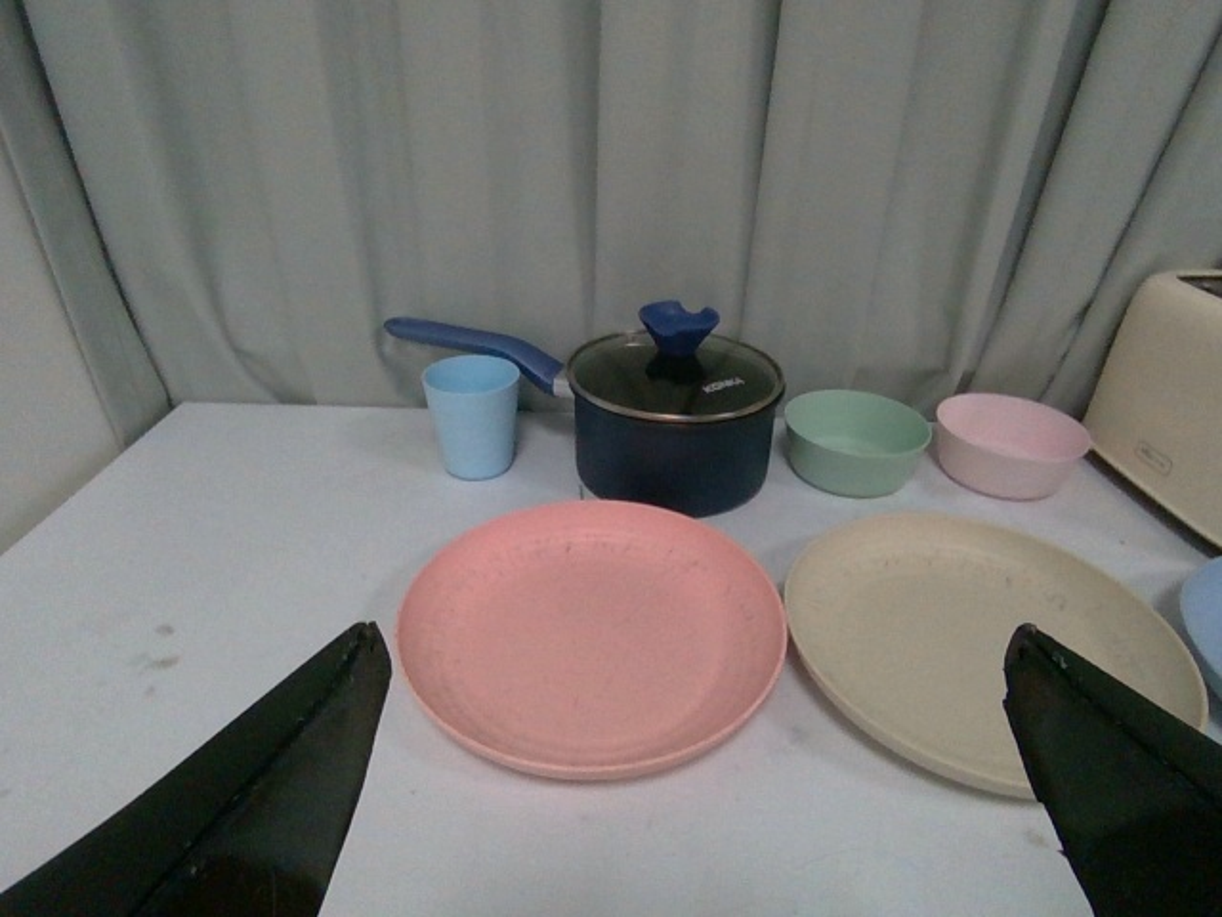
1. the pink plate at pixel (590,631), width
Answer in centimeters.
approx. 21.9 cm
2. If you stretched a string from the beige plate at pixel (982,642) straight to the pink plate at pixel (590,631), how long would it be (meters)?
approx. 0.239 m
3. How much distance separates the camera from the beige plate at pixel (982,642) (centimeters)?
approx. 46.2 cm
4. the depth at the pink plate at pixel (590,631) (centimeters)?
approx. 46.7 cm
